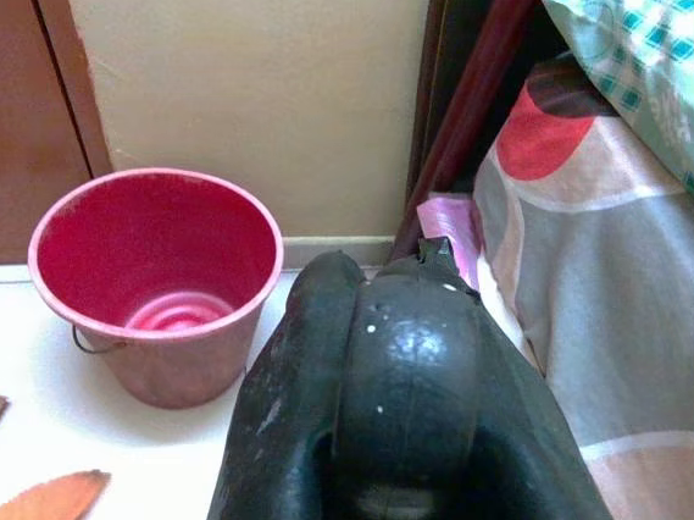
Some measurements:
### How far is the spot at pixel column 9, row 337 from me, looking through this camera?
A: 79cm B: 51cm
A: 79cm

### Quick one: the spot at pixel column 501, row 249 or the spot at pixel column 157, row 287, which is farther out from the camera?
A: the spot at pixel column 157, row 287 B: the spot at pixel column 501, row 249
A: the spot at pixel column 157, row 287

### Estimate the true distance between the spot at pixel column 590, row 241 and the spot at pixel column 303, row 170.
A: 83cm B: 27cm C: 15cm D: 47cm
D: 47cm

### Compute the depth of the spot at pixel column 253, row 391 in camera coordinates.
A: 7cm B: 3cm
A: 7cm

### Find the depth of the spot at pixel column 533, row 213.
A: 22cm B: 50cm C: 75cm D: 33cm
B: 50cm

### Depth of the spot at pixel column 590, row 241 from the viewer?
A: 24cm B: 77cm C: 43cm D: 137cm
C: 43cm

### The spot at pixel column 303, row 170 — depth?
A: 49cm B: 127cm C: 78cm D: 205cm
C: 78cm

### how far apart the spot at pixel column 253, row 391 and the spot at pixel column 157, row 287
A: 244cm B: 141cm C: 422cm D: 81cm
D: 81cm

